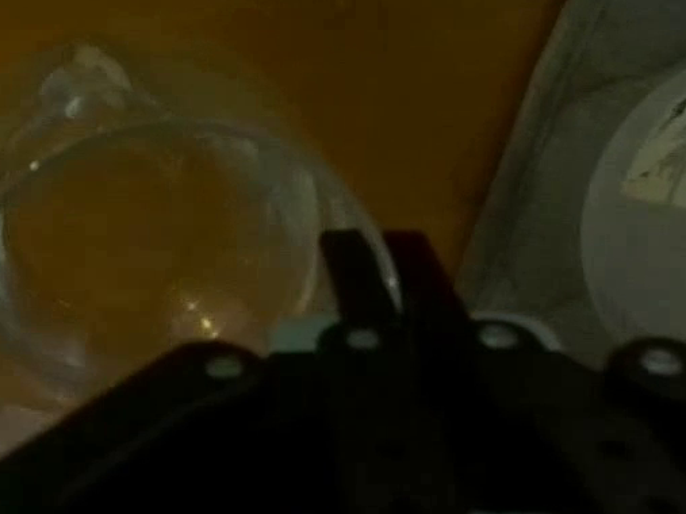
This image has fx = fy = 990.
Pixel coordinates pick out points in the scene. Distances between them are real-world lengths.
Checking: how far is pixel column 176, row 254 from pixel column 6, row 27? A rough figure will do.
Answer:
Roughly 9 cm in a straight line.
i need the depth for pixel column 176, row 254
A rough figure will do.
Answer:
Approximately 28 cm.
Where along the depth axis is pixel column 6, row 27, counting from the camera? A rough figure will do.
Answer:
Close to 28 cm.
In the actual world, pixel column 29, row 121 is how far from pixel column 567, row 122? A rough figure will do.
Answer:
~16 cm
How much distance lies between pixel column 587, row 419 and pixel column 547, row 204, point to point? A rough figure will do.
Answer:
It comes to 20 cm.
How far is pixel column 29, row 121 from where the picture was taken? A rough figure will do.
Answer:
28 cm, roughly.
